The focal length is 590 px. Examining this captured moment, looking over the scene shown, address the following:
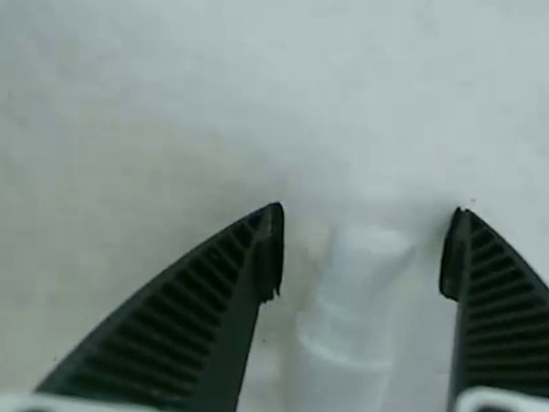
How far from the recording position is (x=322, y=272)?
14.7cm

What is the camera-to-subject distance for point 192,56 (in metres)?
0.13

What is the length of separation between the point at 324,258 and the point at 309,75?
0.148 ft

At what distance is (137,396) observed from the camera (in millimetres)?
90

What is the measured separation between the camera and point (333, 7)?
0.13 m

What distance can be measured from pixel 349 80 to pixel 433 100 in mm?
20

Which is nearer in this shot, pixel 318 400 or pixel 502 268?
pixel 502 268

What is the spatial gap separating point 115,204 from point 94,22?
0.142 feet

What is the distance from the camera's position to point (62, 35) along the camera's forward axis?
0.14 meters

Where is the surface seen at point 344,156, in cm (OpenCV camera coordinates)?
(1.6, -1.2, 13.7)

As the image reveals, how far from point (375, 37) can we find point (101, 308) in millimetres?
97

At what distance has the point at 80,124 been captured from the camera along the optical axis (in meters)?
0.14

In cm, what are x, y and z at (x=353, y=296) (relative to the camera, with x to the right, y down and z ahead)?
(1.9, 2.2, 14.5)

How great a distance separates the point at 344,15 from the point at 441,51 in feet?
0.07

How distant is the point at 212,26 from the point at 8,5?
0.05 meters

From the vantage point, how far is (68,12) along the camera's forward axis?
5.27 inches

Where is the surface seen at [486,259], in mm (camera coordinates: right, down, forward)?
(40, 10, 109)

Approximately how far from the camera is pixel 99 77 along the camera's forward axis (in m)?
0.14

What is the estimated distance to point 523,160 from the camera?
0.13m
